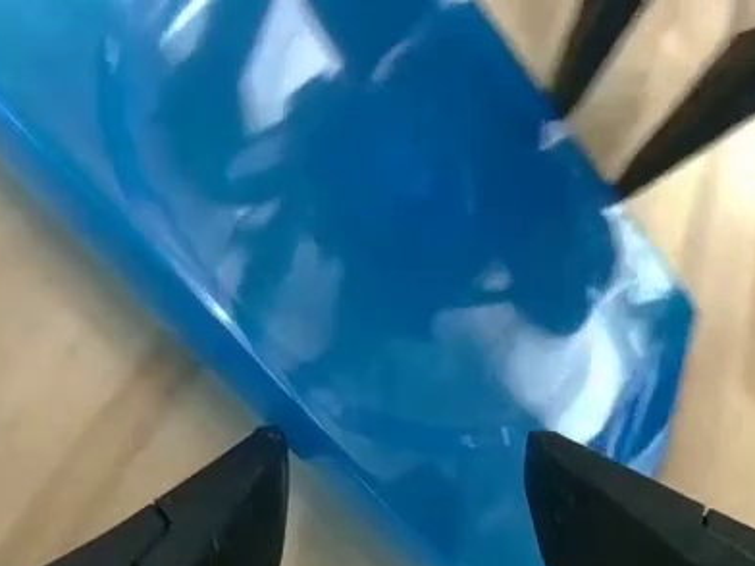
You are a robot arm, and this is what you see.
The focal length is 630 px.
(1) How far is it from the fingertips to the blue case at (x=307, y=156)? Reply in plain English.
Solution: Around 77 mm to the blue case.
